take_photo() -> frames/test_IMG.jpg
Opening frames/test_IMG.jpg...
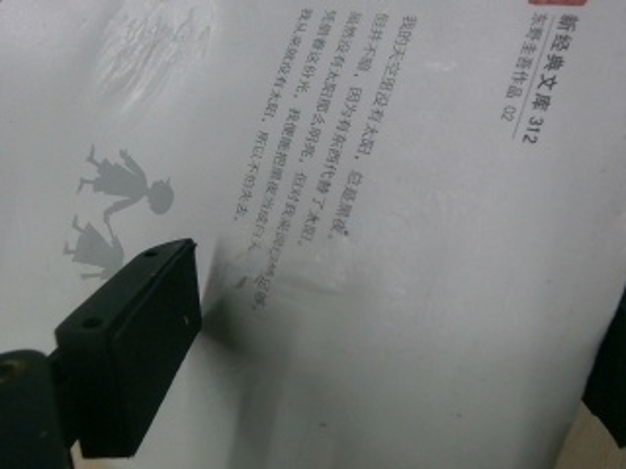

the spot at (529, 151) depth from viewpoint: 69 millimetres
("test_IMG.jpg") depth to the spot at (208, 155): 99 millimetres
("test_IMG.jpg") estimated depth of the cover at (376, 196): 90 millimetres
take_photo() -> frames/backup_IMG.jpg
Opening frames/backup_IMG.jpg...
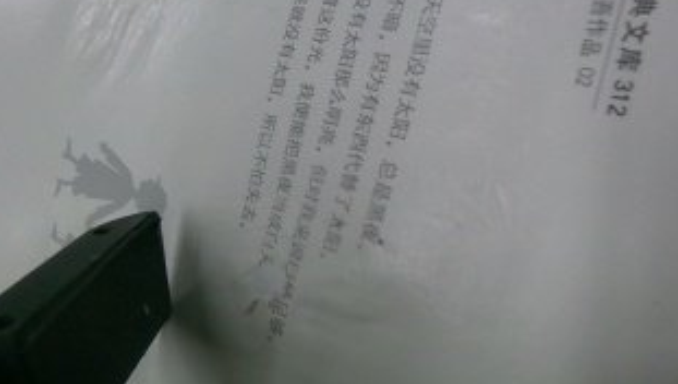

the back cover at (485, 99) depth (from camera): 74 millimetres
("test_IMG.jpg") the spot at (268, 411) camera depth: 100 millimetres
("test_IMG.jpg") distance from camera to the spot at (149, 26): 116 millimetres
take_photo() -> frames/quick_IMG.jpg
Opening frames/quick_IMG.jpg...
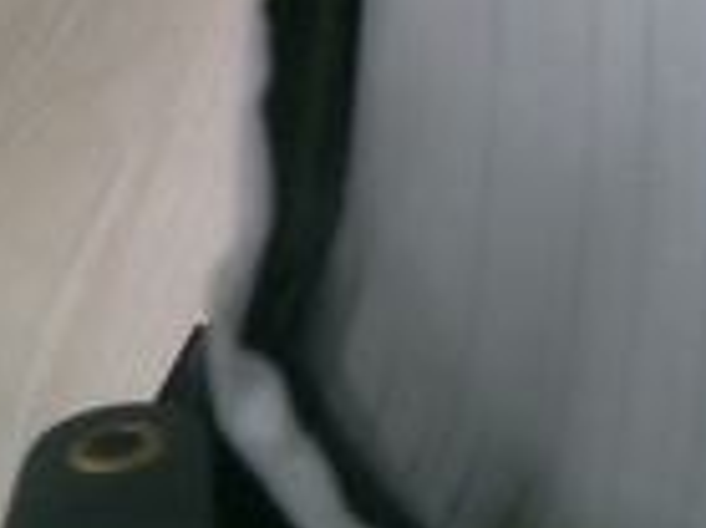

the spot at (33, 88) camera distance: 269 millimetres
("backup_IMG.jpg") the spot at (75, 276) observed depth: 66 millimetres
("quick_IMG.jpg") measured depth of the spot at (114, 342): 256 millimetres
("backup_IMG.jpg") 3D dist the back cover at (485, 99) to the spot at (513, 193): 16 millimetres
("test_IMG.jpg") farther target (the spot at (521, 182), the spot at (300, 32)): The spot at (300, 32)
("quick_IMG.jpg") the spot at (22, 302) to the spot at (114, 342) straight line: 23 millimetres
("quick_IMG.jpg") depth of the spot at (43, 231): 262 millimetres
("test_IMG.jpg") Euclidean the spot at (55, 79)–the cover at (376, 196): 118 millimetres
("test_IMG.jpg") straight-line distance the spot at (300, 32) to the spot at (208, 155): 37 millimetres
